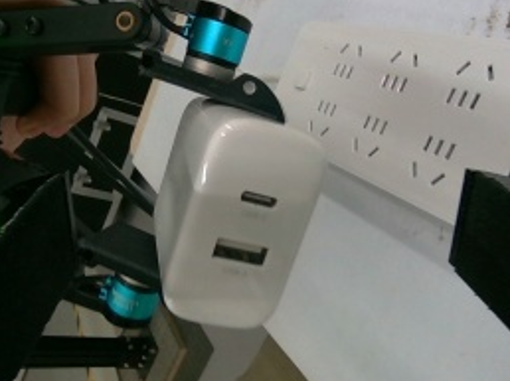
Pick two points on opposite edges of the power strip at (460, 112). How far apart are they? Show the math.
True size ~ 9.0 cm
Endpoints: (450, 222), (468, 37)
Apparent size = sqrt((468 - 450)**2 + (222 - 37)**2) = 186 px
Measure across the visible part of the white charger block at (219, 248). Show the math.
True size ~ 4.2 cm
Endpoints: (195, 321), (262, 119)
Apparent size = sqrt((262 - 195)**2 + (321 - 119)**2) = 213 px
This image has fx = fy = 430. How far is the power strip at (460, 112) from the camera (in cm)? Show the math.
Depth = focal length * true size / apparent size = 430 * 9.0 / 186 = 20.8 cm
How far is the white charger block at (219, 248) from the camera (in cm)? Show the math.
Depth = focal length * true size / apparent size = 430 * 4.2 / 213 = 8.5 cm
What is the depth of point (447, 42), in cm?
21.6
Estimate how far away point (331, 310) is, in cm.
26.9
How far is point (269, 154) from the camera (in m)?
0.078
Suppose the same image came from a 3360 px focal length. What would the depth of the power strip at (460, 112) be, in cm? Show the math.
Depth = focal length * true size / apparent size = 3360 * 9.0 / 186 = 162.6 cm
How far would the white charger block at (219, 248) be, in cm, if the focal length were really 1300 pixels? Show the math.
Depth = focal length * true size / apparent size = 1300 * 4.2 / 213 = 25.6 cm
